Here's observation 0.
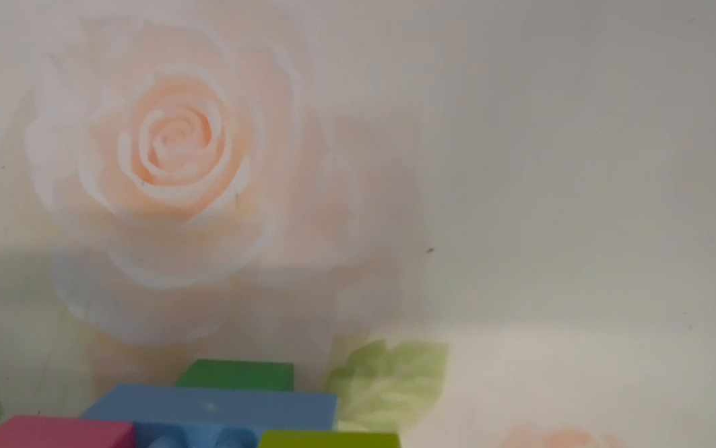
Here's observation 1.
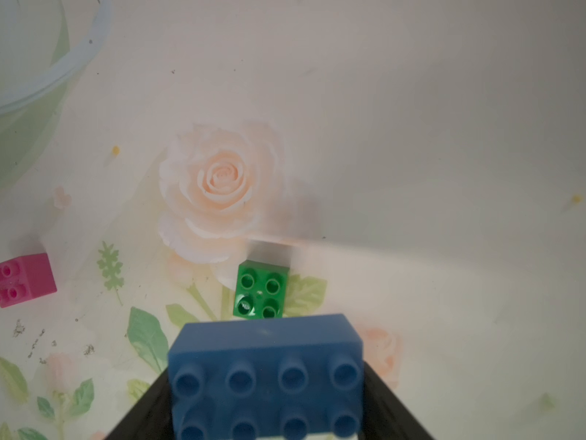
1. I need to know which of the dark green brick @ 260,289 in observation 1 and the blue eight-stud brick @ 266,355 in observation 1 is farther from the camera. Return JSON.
{"estimate": "dark green brick"}
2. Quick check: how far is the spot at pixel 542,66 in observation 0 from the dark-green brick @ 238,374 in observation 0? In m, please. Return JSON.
{"estimate_m": 0.120}
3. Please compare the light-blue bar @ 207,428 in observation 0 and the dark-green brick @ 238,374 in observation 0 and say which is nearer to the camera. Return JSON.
{"estimate": "light-blue bar"}
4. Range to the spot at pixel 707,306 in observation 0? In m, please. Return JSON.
{"estimate_m": 0.134}
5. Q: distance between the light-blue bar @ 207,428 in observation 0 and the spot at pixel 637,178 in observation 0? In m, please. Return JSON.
{"estimate_m": 0.131}
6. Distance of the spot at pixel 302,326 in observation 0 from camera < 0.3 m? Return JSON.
{"estimate": true}
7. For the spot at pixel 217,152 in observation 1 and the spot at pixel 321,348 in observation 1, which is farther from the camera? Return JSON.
{"estimate": "spot at pixel 217,152 in observation 1"}
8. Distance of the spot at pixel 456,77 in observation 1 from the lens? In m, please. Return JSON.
{"estimate_m": 0.167}
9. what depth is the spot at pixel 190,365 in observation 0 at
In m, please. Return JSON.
{"estimate_m": 0.144}
